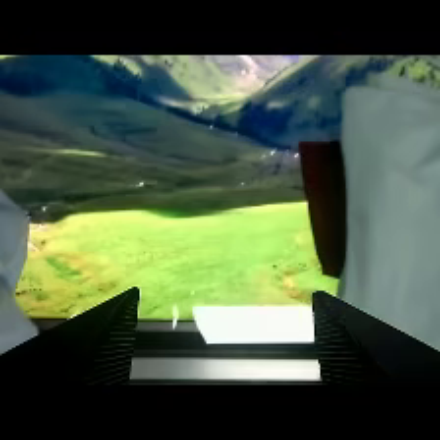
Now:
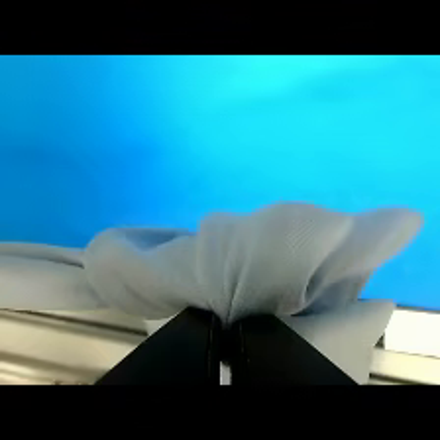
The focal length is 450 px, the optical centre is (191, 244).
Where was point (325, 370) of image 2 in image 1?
on the gripper
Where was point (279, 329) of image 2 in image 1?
on the gripper
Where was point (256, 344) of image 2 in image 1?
on the gripper
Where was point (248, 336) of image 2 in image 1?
on the gripper
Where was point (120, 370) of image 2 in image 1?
on the gripper
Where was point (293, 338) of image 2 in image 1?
on the gripper
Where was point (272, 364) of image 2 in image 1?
on the gripper
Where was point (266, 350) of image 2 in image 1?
on the gripper
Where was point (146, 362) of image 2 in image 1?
on the gripper
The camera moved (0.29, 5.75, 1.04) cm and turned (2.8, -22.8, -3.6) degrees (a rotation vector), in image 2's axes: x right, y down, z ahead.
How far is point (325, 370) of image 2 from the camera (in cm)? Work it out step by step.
In image 1: it moves with the camera, so can't triangulate
Depth ~ 10.9 cm
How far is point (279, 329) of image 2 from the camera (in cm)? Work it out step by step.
In image 1: it moves with the camera, so can't triangulate
Depth ~ 13.5 cm
